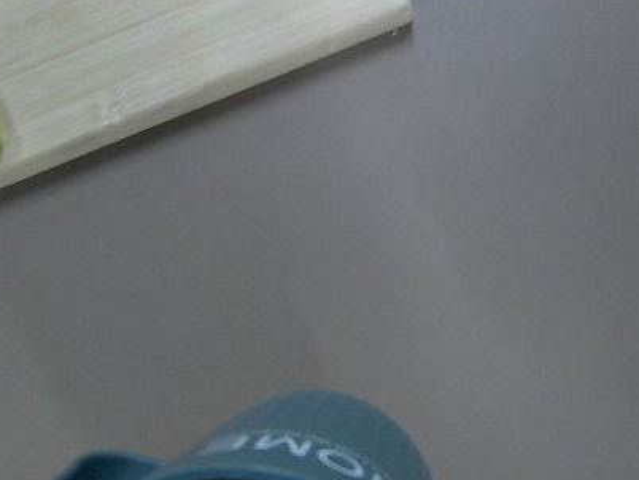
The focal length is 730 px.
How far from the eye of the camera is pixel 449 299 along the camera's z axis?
32.2cm

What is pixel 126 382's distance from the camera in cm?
34.1

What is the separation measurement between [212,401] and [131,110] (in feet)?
0.443

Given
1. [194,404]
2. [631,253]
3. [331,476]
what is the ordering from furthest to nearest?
[194,404] → [631,253] → [331,476]

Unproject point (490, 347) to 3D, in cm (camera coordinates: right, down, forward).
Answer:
(7.5, 4.7, 31.6)

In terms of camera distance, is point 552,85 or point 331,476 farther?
point 552,85

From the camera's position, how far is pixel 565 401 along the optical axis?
1.013 ft

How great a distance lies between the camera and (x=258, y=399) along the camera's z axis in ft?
1.085

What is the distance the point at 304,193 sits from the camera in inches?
13.30

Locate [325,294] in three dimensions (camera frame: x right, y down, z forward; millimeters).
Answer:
(3, 25, 331)

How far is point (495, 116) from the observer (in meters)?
0.328

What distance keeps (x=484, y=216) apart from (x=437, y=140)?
4.1cm

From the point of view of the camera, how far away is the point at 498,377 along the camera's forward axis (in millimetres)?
314

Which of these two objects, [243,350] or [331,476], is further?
[243,350]

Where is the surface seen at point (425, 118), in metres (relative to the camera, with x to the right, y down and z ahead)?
(0.048, -0.056, 0.333)

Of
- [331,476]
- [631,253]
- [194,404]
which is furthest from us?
[194,404]

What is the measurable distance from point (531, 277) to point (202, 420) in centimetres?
15.9

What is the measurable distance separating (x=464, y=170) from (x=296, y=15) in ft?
0.338

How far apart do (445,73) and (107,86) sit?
0.153 metres

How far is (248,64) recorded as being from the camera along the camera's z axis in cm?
33.2

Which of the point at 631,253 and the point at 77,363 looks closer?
the point at 631,253

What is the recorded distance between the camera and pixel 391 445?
203mm

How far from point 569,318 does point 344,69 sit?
153 millimetres
